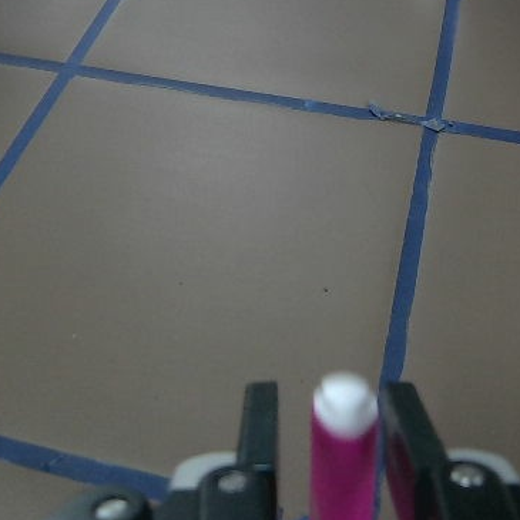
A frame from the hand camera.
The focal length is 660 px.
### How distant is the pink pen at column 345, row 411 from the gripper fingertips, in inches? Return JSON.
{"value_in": 0.3}

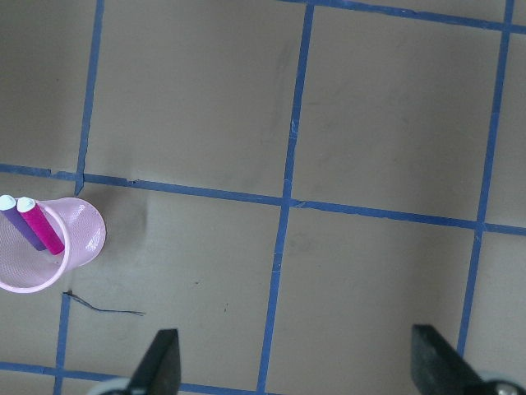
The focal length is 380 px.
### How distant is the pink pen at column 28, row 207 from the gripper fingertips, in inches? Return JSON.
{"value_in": 11.3}

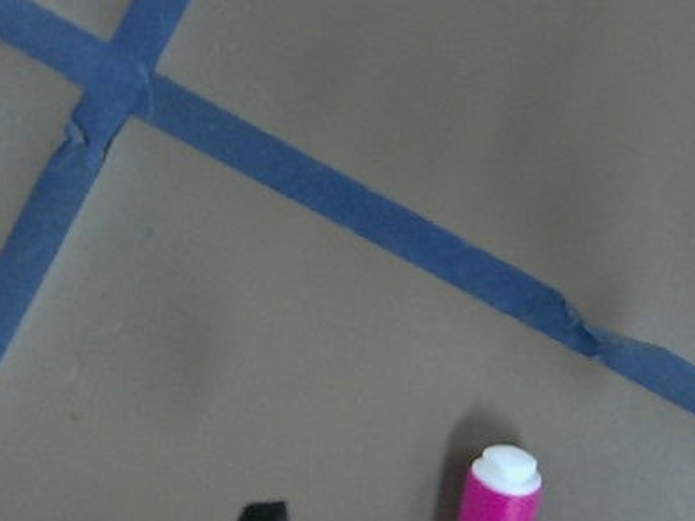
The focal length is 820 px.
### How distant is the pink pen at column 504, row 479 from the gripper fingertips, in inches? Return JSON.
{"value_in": 0.7}

